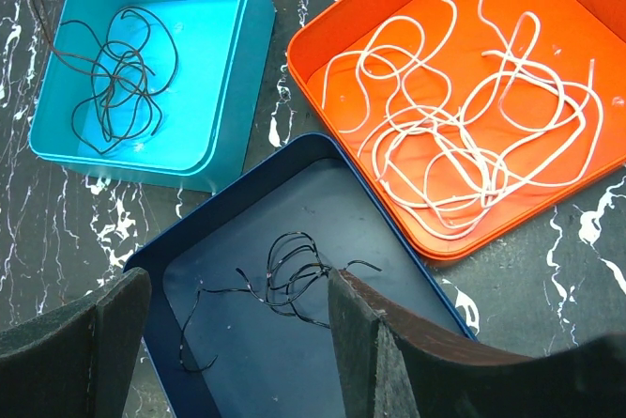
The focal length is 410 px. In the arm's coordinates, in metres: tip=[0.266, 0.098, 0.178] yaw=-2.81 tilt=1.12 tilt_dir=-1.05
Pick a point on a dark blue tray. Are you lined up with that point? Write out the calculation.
Dark blue tray: pixel (260, 404)
Where the gripper would land, going straight down: (327, 296)
Gap right in the picture ≈ -0.054 m
Gap up in the picture ≈ -0.078 m
Picture right, in the arm's axes = (cos(yaw), sin(yaw)) = (cos(-2.81), sin(-2.81)) = (-0.946, -0.326)
Picture up, in the arm's axes = (-sin(yaw), cos(yaw)) = (0.326, -0.946)
Move = gap right * picture right + gap up * picture up = -0.054 * (-0.946, -0.326) + (-0.078) * (0.326, -0.946) = (0.026, 0.091) m
Goal = tip + move = (0.266, 0.098) + (0.026, 0.091) = (0.292, 0.189) m
Distance to move = sqrt(0.026^2 + 0.091^2) = 0.095 m
Lined up (within 0.02 m)? 0.095 >= 0.02, so no
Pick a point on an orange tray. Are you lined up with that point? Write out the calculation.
Orange tray: pixel (600, 30)
Where the gripper would land, going straight down: (327, 296)
Gap right in the picture ≈ 0.188 m
Gap up in the picture ≈ 0.165 m
Picture right, in the arm's axes = (cos(yaw), sin(yaw)) = (cos(-2.81), sin(-2.81)) = (-0.946, -0.326)
Picture up, in the arm's axes = (-sin(yaw), cos(yaw)) = (0.326, -0.946)
Move = gap right * picture right + gap up * picture up = 0.188 * (-0.946, -0.326) + 0.165 * (0.326, -0.946) = (-0.124, -0.217) m
Goal = tip + move = (0.266, 0.098) + (-0.124, -0.217) = (0.142, -0.119) m
Distance to move = sqrt((-0.124)^2 + (-0.217)^2) = 0.250 m
Lined up (within 0.02 m)? 0.250 >= 0.02, so no
